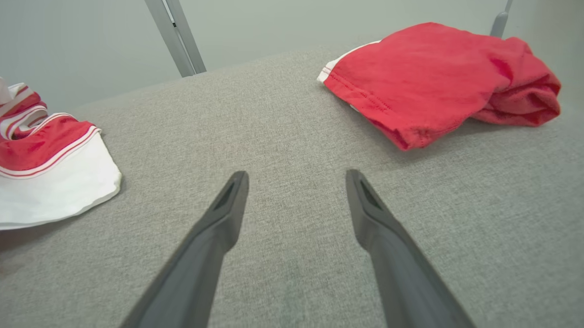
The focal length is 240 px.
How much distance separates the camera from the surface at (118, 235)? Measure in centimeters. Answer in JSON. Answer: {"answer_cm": 17.4}
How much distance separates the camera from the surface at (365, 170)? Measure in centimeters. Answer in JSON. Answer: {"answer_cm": 19.0}
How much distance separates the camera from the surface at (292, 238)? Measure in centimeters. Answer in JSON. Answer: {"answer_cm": 16.1}
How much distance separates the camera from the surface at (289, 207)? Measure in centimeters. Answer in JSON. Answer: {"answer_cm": 17.6}
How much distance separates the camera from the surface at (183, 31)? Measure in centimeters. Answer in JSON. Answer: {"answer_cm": 58.1}
